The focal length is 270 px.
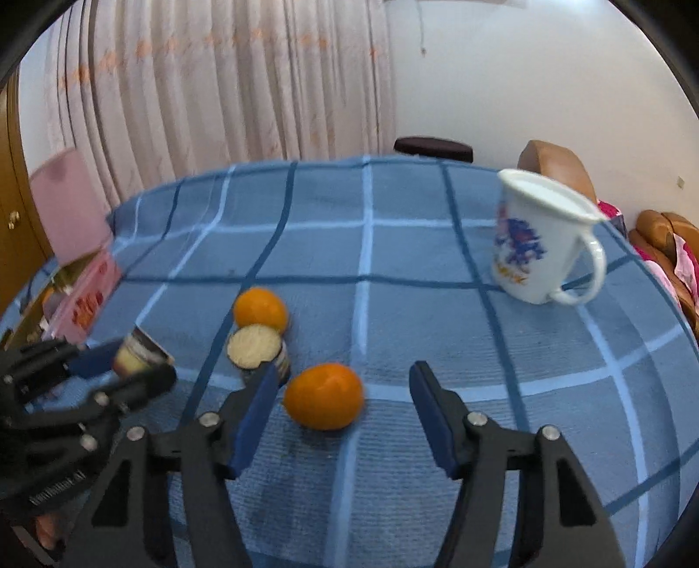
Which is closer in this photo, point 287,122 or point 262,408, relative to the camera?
point 262,408

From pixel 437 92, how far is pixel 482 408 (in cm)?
255.7

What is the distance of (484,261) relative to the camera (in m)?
0.242

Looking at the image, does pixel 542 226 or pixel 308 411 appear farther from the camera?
pixel 542 226

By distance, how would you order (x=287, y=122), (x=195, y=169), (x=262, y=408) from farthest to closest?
1. (x=287, y=122)
2. (x=195, y=169)
3. (x=262, y=408)

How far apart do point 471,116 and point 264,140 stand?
175.9 centimetres

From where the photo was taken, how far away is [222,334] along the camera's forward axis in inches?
7.55

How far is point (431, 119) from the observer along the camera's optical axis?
74.90 inches

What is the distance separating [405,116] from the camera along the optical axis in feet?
6.542

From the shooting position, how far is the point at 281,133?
125.2 centimetres

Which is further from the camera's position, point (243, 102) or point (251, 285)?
point (243, 102)

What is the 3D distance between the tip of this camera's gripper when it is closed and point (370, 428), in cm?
3.6

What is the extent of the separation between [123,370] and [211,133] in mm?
1293

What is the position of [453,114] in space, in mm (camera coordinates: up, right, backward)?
(1609, 977, -1766)

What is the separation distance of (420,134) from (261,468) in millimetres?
2624

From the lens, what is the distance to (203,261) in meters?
0.270

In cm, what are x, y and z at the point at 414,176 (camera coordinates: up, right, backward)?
(15.7, 9.4, -30.9)

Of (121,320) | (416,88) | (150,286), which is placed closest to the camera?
(121,320)

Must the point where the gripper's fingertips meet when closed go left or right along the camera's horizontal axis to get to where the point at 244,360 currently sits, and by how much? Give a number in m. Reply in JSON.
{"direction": "left", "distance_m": 0.055}

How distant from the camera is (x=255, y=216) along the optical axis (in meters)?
0.330

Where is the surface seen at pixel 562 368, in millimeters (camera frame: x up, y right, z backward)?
(-51, 163, -141)

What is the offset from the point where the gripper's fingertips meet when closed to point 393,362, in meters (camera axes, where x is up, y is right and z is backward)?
(-0.003, 0.032, -0.033)

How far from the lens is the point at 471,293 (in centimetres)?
20.8

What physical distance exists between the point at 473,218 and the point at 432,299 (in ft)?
0.495

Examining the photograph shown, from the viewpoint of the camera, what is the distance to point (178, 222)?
0.350 meters

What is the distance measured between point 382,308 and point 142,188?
114.6 cm

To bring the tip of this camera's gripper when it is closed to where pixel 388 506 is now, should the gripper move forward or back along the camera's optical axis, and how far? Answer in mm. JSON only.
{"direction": "back", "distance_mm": 30}
